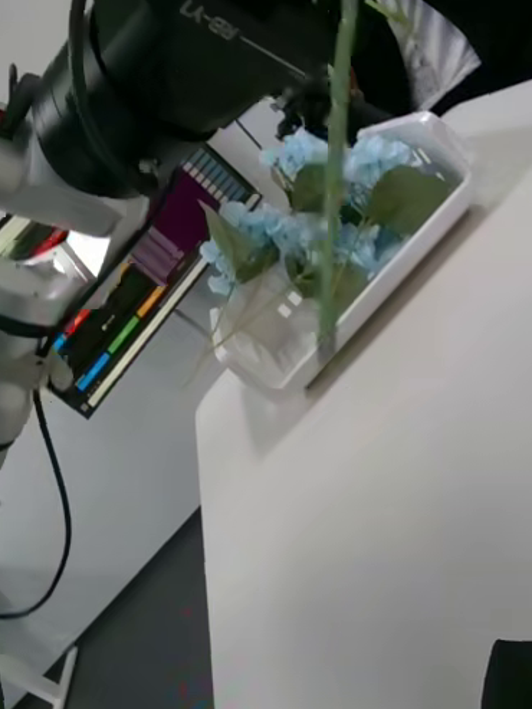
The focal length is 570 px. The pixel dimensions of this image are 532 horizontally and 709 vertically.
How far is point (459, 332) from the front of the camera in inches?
20.92

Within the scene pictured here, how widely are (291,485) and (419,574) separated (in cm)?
23.5

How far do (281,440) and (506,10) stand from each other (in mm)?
1122

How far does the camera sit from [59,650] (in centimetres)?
279.0

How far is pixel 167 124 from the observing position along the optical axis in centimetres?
29.8

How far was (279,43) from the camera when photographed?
0.876 feet

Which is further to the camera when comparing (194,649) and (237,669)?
(194,649)

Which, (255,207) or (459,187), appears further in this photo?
(255,207)

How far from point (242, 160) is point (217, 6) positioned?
215.9 cm

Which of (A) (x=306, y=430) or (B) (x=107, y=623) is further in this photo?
(B) (x=107, y=623)

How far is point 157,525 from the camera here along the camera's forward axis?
8.878 ft

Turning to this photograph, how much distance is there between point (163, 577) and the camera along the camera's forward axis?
2573 millimetres

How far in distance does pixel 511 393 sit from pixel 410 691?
8.49 inches

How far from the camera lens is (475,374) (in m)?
0.470

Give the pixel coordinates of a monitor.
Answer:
(107, 307)

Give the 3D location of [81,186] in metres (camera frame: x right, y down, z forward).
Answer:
(-0.108, -0.099, 0.329)

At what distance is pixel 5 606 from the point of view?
2632 mm

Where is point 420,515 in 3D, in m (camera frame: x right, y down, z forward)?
(0.111, 0.116, 0.410)
